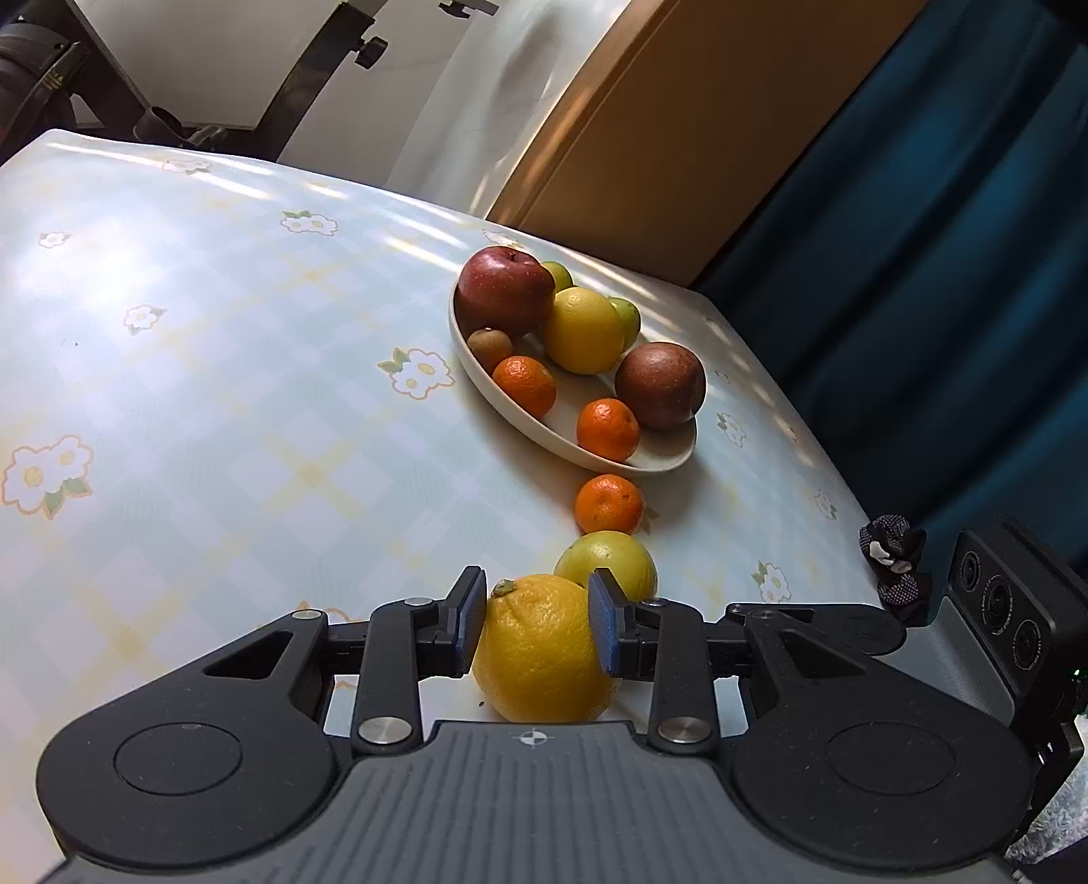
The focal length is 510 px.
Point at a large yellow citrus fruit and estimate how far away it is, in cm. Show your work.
Position in the image: (583, 326)
Opposite edges: (569, 370), (601, 294)
Size in pixels = √((601 − 569)² + (370 − 294)²) = 82 px
Real size ≈ 5.6 cm
Distance from the camera = focal length × real size / size in pixels = 510 × 5.6 / 82 = 34.8 cm
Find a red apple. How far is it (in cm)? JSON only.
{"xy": [504, 290], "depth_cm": 28.5}
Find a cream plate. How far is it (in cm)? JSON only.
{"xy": [663, 452], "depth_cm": 34.0}
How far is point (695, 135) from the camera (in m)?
0.49
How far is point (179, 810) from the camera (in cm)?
3.7
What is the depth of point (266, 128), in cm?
56.1
